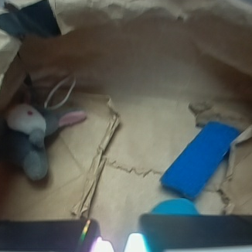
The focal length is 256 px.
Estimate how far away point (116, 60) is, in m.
0.23
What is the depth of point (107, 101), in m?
0.23
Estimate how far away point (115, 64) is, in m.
0.23
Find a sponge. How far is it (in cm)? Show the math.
Position in the image: (199, 159)
Opposite edges: (175, 192), (224, 125)
Span in pixels = sqrt((224 - 175)^2 + (192 - 125)^2) = 83 px
True span: about 6.7 cm
Distance = focal length * true span / span in pixels = 256 * 6.7 / 83 = 20.7 cm
